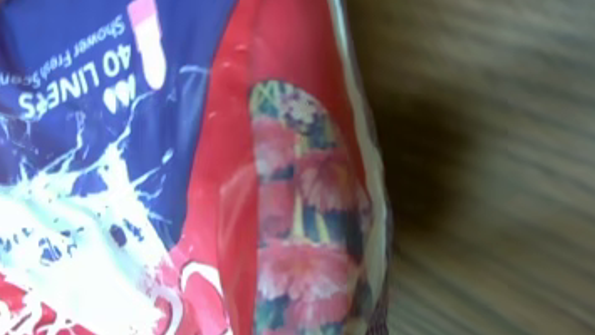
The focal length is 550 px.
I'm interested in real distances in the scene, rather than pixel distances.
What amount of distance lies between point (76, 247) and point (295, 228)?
0.047 meters

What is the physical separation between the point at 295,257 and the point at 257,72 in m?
0.027

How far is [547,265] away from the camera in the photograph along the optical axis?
6.46 inches

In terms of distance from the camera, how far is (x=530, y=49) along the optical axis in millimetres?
163

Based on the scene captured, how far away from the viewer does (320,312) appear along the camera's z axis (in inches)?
2.88

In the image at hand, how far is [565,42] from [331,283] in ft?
0.407

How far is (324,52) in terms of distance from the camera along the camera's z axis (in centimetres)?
8.4

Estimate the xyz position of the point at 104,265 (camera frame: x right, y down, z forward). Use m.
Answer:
(-0.035, 0.018, 0.096)

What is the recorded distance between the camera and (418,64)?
0.177m

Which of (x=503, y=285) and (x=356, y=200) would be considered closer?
(x=356, y=200)

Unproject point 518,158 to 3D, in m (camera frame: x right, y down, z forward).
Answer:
(0.067, -0.003, 0.166)

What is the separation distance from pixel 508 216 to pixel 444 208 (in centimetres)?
1.9

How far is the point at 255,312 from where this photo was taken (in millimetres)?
72

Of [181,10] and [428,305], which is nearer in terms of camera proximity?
[181,10]

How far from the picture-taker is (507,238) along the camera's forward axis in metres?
0.168

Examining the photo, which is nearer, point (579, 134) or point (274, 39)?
point (274, 39)

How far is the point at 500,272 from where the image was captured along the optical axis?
169 millimetres

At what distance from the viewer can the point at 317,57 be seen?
0.083 m

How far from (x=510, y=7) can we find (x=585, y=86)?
0.105 feet

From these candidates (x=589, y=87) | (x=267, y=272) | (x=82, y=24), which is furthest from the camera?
(x=589, y=87)

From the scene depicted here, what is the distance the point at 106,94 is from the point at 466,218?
0.400 feet

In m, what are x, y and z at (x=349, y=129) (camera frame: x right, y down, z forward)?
(0.008, -0.006, 0.084)

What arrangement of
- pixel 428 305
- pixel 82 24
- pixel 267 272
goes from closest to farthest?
pixel 267 272, pixel 82 24, pixel 428 305
